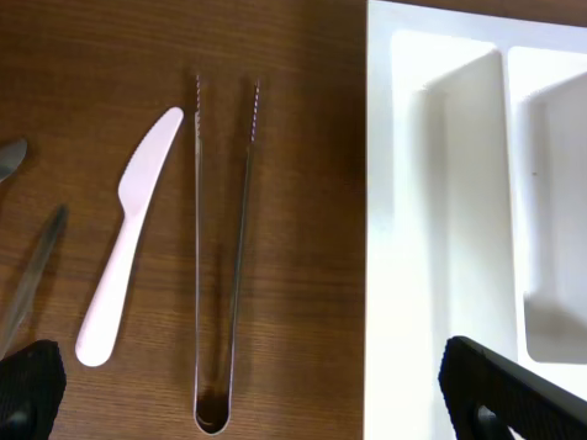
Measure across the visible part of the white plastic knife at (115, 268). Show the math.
Real span ≈ 16.4 cm
Edges: (86, 365), (161, 117)
Span in the image = √((161 - 86)² + (365 - 117)²) = 259 px
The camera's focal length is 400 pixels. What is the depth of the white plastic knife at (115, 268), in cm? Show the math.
Distance = focal length · real span / span in the image = 400 · 16.4 / 259 = 25.3 cm
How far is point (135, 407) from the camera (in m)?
0.24
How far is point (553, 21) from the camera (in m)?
0.33
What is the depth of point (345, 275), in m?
0.27
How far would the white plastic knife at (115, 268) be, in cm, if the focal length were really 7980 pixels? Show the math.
Distance = focal length · real span / span in the image = 7980 · 16.4 / 259 = 505.3 cm
